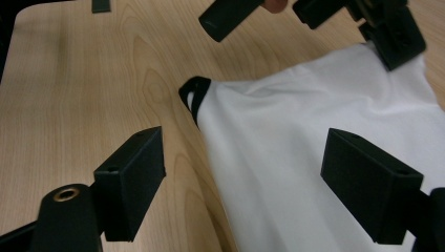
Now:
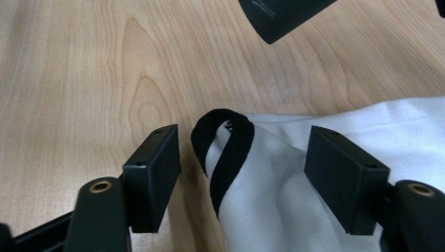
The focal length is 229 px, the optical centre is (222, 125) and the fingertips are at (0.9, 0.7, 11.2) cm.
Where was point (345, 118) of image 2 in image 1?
[270, 78]
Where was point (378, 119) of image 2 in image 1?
[287, 77]
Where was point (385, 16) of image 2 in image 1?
[307, 26]
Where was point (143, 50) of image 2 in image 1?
[147, 55]
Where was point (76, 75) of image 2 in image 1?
[105, 71]
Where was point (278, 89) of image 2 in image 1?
[235, 72]
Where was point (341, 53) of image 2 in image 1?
[276, 49]
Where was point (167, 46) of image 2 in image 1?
[162, 51]
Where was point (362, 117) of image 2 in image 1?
[279, 76]
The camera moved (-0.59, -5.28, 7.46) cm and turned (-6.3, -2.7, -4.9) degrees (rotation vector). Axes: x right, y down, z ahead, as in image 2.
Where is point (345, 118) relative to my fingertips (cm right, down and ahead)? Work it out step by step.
Same point in image 1: (270, 78)
Lens distortion: small
Without the rotation = (270, 78) rotated by (6.3, 2.7, 4.9) degrees = (288, 55)
Shift in y = 55 - 118 = -63 px
Pixels from centre = 55 - 125 = -70 px
Depth = (focal length · move down - pixels from centre · move ahead) / shift = (229 · (-5.28) - (-70) · 7.46) / (-63) = (-1209.12 - (-522.2)) / (-63) = -686.92 / (-63) = 10.9 cm
Right of the camera = (x - centre x) · depth / focal length = (345 - 222) · 10.9 / 229 = 5.9 cm
Down from the camera = (y - centre y) · depth / focal length = (118 - 125) · 10.9 / 229 = -0.3 cm
From the fingertips = (right, down, depth) - fingertips = (5.9, -0.3, 10.9) - (0.9, 0.7, 11.2) = (5.0, -1.0, -0.3) cm
Would the fingertips close on that exact spot? no
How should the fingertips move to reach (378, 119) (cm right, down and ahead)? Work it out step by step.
Same point in image 1: (287, 77)
Lens distortion: small
Without the rotation = (287, 77) rotated by (6.3, 2.7, 4.9) degrees = (306, 56)
Shift in x = 306 - 378 = -72 px
Pixels from centre = 306 - 222 = 84 px
Depth = (focal length · move right - pixels from centre · move ahead) / shift = (229 · (-0.59) - 84 · 7.46) / (-72) = (-135.11 - 626.64) / (-72) = -761.75 / (-72) = 10.6 cm
Right of the camera = (x - centre x) · depth / focal length = (378 - 222) · 10.6 / 229 = 7.2 cm
Down from the camera = (y - centre y) · depth / focal length = (119 - 125) · 10.6 / 229 = -0.3 cm
From the fingertips = (right, down, depth) - fingertips = (7.2, -0.3, 10.6) - (0.9, 0.7, 11.2) = (6.3, -1.0, -0.6) cm
Would the fingertips close on that exact spot? no
